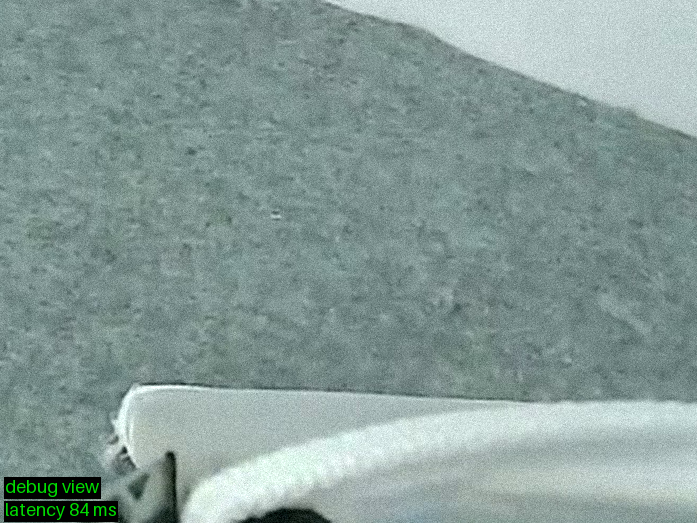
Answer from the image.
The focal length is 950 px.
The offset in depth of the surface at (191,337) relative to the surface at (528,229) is -5.4 cm.
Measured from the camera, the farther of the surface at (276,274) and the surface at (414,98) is the surface at (414,98).
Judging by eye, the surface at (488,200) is 37.0 cm from the camera.
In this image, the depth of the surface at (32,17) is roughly 39.0 cm.
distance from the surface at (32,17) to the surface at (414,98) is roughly 15.7 cm
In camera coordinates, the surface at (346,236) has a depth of 34.7 cm.
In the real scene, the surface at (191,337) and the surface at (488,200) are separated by 12.9 cm, point to point.
